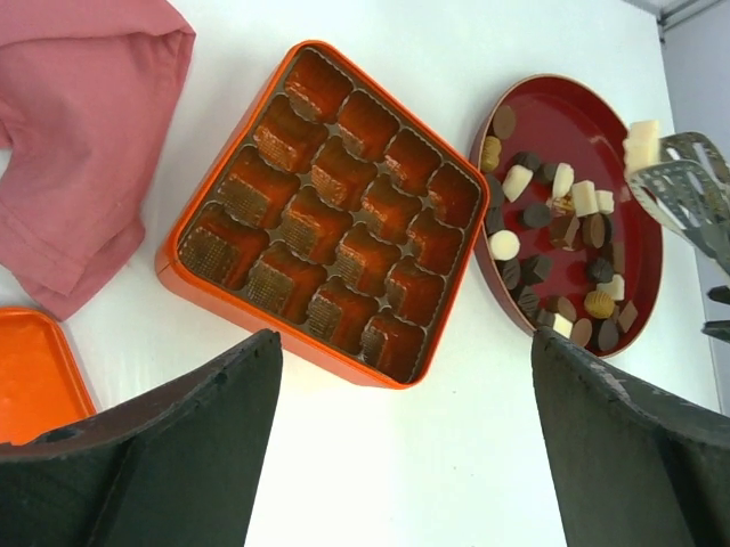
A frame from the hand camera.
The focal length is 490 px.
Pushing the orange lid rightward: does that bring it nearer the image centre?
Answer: Yes
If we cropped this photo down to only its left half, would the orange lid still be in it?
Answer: Yes
